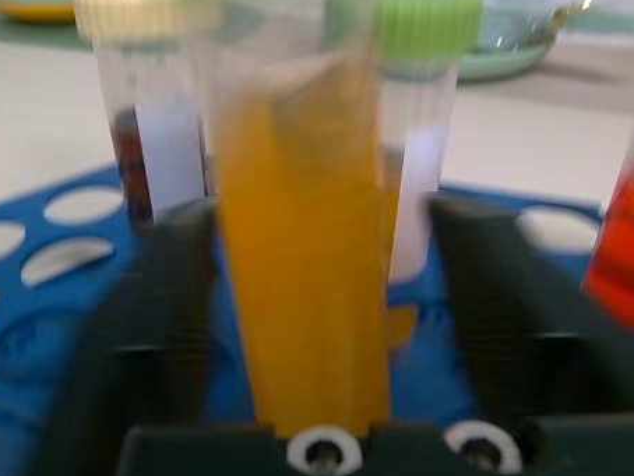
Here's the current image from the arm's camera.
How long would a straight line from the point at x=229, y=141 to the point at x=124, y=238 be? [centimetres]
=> About 9.2cm.
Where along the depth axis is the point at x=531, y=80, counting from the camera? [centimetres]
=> Looks like 44.1cm.
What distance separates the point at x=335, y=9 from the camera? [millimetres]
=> Estimated at 88mm.
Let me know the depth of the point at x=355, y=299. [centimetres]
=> It's roughly 10.5cm from the lens.
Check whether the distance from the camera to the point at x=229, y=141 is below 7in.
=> Yes
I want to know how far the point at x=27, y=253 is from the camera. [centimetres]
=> About 16.4cm.
